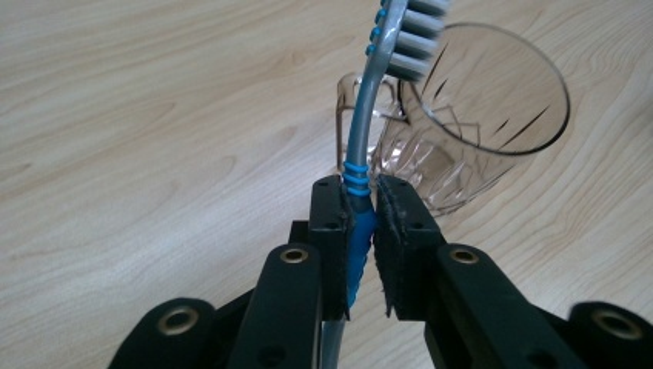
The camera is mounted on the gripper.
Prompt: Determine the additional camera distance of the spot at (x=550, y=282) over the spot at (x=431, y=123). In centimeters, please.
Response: The gap is 8.0 cm.

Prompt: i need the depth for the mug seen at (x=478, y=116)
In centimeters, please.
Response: The mug seen at (x=478, y=116) sits about 20.5 cm away.

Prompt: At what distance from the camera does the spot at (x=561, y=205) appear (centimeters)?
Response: About 24.6 cm.

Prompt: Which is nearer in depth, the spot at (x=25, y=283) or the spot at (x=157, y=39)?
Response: The spot at (x=25, y=283) is in front.

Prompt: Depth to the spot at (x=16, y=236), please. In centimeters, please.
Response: Roughly 19.8 cm from the viewpoint.

